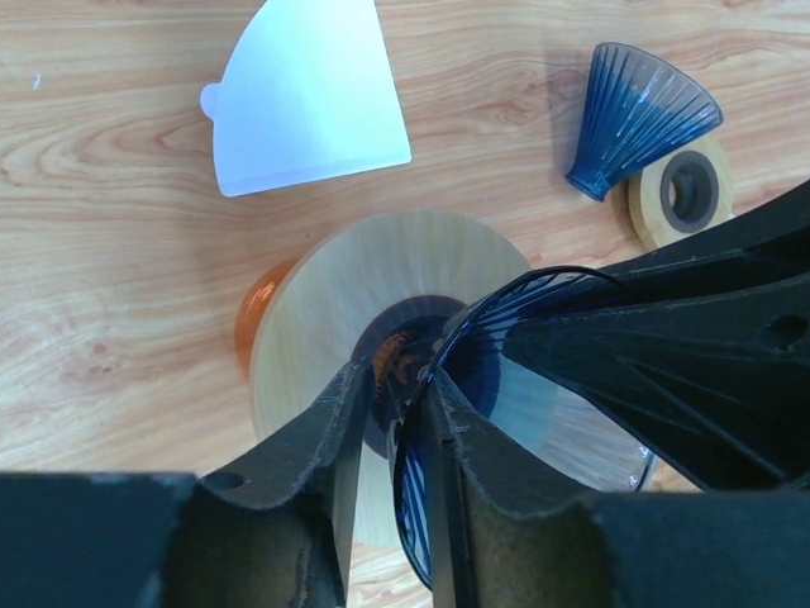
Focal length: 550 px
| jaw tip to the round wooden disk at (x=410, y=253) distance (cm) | 5 |
